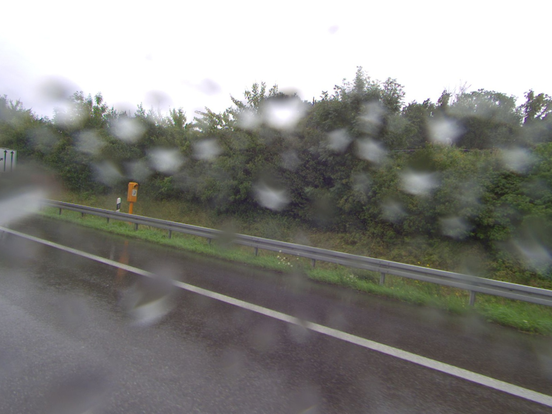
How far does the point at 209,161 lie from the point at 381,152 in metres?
8.80

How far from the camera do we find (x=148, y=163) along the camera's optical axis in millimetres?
19915

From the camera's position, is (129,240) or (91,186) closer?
(129,240)

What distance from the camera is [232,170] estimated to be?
16191mm

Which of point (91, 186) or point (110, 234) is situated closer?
point (110, 234)

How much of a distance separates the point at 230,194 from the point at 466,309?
10682mm

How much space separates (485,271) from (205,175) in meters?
12.3

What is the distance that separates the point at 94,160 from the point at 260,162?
13638 millimetres

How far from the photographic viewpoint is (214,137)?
18.1 meters

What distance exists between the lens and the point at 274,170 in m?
14.8

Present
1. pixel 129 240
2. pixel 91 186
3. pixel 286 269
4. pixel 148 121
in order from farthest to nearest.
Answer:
1. pixel 91 186
2. pixel 148 121
3. pixel 129 240
4. pixel 286 269

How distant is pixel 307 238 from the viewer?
13.6 metres

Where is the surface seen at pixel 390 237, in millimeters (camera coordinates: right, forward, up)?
(4110, 12037, -1051)

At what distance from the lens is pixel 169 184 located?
1841cm

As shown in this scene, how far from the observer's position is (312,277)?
8855mm

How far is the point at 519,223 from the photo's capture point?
33.3 ft

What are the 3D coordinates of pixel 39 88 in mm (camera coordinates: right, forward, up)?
(-8227, 12237, 3948)

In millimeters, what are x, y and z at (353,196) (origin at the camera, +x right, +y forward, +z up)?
(2945, 12871, 376)

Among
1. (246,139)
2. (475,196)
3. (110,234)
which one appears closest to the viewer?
(475,196)

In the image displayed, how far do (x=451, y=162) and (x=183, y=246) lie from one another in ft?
30.9

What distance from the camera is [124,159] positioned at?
68.0ft

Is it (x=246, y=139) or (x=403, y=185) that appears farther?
(x=246, y=139)

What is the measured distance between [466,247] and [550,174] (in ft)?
9.83
